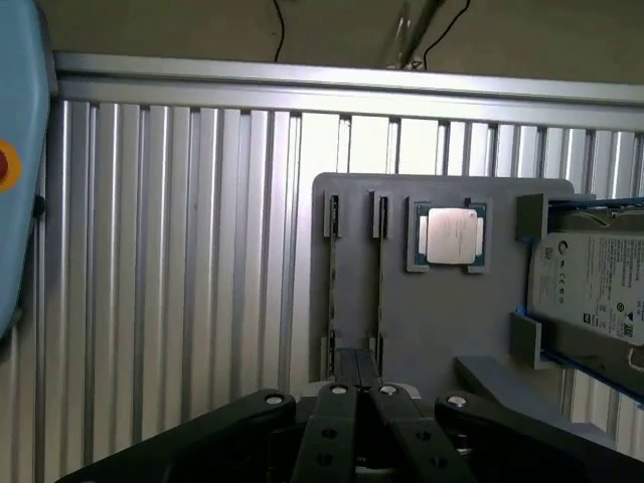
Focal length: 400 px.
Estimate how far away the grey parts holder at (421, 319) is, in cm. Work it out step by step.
Physical span ≈ 17.2 cm
Edges: (311, 283), (524, 288)
Apparent span = √((524 - 311)² + (288 - 283)²) = 213 px
Depth = focal length · physical span / apparent span = 400 · 17.2 / 213 = 32.3 cm
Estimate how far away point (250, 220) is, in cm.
32.0
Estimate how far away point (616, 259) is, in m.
0.222
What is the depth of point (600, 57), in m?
1.172
